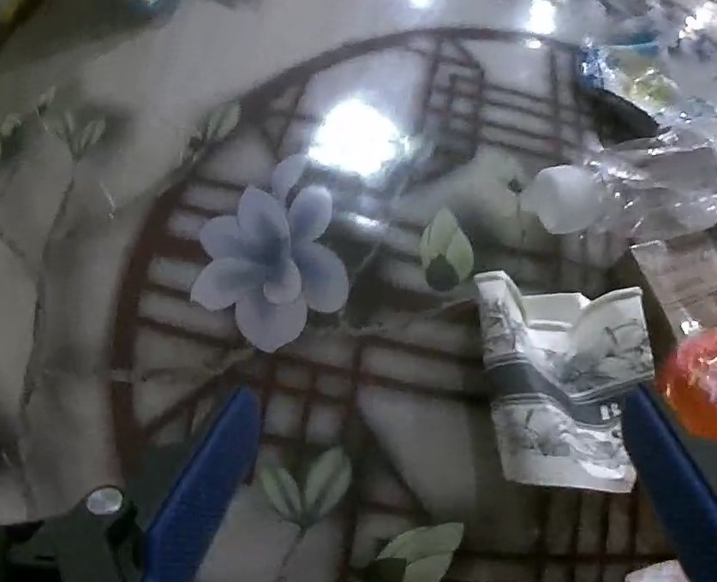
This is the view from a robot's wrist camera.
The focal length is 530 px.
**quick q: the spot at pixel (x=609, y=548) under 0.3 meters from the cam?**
Yes.

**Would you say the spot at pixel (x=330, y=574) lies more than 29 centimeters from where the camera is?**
No.

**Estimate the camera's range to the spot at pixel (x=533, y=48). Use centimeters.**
30.8 centimeters.

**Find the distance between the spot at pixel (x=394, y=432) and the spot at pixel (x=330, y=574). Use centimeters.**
6.3 centimeters.

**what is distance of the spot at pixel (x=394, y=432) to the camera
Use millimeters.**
204 millimeters.

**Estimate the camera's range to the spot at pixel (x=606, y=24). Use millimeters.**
334 millimeters.

